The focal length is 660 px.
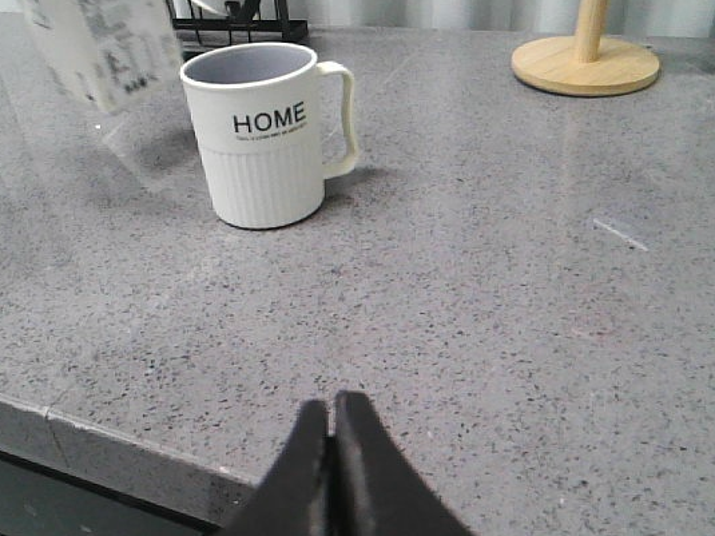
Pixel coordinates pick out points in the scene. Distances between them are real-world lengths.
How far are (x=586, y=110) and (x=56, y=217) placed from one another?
417mm

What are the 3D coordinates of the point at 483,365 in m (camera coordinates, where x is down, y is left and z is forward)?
(0.046, -0.059, 0.313)

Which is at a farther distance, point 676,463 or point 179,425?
point 179,425

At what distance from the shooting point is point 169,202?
0.46 meters

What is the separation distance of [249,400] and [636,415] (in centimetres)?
16.8

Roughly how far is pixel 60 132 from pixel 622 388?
1.644 ft

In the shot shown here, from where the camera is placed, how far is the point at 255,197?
40.4 centimetres

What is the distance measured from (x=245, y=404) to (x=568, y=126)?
1.176 ft

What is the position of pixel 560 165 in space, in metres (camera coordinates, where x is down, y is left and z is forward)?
(-0.073, -0.143, 0.473)

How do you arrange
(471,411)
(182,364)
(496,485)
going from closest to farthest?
(496,485), (471,411), (182,364)

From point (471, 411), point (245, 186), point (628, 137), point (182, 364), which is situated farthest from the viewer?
point (628, 137)

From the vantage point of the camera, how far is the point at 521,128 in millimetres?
527

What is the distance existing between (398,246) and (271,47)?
15.0 cm

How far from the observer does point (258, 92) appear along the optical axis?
363mm

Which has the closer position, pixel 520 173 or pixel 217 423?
pixel 217 423

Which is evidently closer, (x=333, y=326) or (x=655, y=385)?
(x=655, y=385)

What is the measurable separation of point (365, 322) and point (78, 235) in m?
0.21

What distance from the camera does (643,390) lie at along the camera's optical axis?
0.969 ft

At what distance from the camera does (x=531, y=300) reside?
35.1 cm

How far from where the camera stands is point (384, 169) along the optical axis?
48.4 cm

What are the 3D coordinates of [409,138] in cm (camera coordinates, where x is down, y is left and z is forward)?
(-10.3, -4.1, 52.5)

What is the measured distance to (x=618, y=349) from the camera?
1.041 ft

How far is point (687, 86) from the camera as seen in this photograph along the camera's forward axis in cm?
57.6
